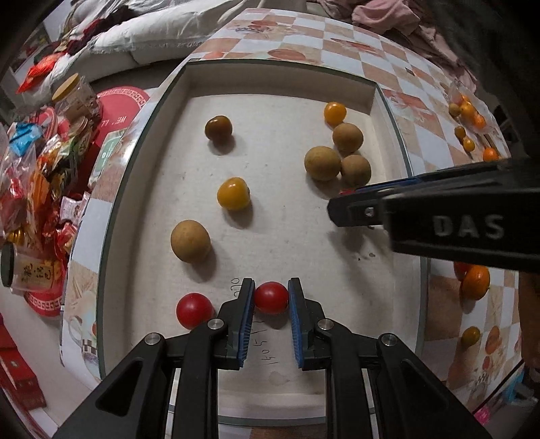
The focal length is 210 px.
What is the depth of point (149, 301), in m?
0.121
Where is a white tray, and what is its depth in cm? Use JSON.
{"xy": [366, 287], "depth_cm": 13.4}
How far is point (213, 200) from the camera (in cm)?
14.3
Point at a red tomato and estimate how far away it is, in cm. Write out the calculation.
Pixel: (270, 294)
Endpoints: (271, 281), (271, 314)
Apparent size = 314 - 281 = 33 px
Actual size ≈ 1.8 cm
Depth = focal length × actual size / apparent size = 210 × 1.8 / 33 = 11.5 cm
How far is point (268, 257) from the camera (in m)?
0.134
